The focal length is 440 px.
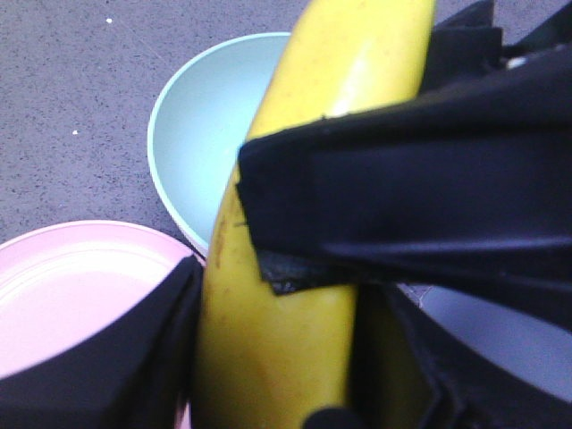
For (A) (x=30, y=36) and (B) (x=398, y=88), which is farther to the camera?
(A) (x=30, y=36)

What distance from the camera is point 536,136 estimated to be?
67 millimetres

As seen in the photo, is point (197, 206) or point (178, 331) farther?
point (197, 206)

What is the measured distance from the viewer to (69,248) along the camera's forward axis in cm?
30.6

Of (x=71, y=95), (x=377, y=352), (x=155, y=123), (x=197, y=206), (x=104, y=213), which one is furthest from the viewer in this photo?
(x=71, y=95)

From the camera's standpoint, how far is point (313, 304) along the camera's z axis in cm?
9.5

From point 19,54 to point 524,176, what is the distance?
46.0cm

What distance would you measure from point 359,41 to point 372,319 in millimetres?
65

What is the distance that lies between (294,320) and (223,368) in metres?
0.02

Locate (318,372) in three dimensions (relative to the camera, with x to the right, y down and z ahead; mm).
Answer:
(7, 38, 95)

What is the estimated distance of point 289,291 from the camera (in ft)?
0.31

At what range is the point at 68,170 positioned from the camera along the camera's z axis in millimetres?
353

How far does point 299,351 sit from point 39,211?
0.997 feet

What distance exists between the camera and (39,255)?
0.986ft

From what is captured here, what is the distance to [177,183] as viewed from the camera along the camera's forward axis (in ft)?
0.96

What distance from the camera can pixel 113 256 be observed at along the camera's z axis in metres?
0.31

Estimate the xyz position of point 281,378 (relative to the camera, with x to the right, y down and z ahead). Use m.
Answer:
(-0.001, 0.039, 0.094)

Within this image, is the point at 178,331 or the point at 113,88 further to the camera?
the point at 113,88

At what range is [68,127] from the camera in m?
0.37

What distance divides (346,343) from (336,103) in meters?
0.06

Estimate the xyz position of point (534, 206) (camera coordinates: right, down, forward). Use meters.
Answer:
(0.039, 0.002, 0.070)

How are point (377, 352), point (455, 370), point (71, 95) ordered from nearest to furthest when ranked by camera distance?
point (455, 370), point (377, 352), point (71, 95)

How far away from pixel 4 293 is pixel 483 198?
315 millimetres
